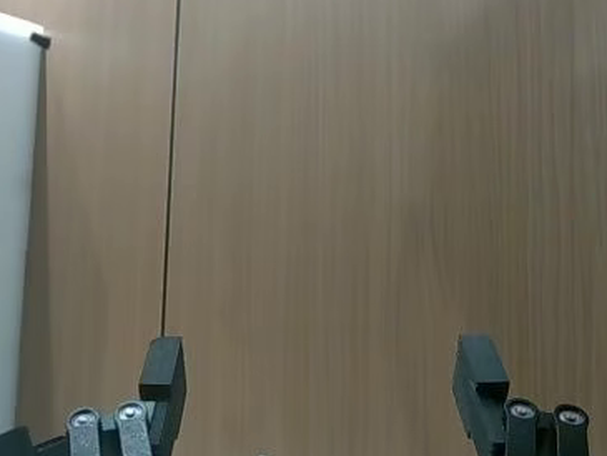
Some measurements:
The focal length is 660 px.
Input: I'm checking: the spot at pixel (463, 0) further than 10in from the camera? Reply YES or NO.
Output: YES
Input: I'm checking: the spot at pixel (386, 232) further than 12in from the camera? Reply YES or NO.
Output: YES
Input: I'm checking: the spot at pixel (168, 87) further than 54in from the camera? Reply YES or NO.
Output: NO
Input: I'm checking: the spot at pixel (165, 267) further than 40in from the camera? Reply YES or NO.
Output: NO
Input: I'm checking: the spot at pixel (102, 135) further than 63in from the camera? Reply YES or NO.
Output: NO
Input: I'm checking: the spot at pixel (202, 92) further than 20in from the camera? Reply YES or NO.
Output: YES
